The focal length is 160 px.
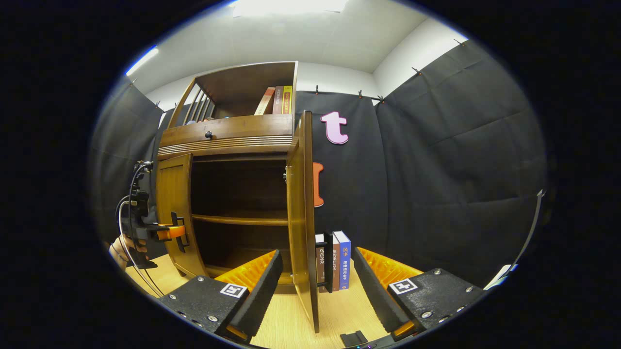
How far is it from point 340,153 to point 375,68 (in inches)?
95.56

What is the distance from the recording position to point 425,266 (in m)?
0.592

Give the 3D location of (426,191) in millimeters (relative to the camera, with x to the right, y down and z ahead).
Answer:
(683, 92, 739)

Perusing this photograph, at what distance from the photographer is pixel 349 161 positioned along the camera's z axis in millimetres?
1077

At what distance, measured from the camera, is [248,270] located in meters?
0.097

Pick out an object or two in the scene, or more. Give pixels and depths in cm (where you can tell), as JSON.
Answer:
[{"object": "wooden floor", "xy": [335, 315]}, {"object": "round knob", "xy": [208, 134], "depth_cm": 43.7}]

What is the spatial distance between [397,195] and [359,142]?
52.4 cm

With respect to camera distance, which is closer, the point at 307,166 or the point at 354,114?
the point at 307,166

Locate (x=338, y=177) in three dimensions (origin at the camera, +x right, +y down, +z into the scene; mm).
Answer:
(182, -3, 1052)

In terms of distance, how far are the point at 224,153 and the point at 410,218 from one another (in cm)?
107.0

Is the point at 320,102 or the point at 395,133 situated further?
the point at 320,102

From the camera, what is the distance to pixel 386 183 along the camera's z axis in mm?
1055

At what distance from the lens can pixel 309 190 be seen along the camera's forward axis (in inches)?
7.20

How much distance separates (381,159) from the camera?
108.9cm

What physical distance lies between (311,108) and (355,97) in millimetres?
470

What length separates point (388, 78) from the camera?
5.559ft

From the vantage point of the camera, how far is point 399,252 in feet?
2.760

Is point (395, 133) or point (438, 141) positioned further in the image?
point (395, 133)
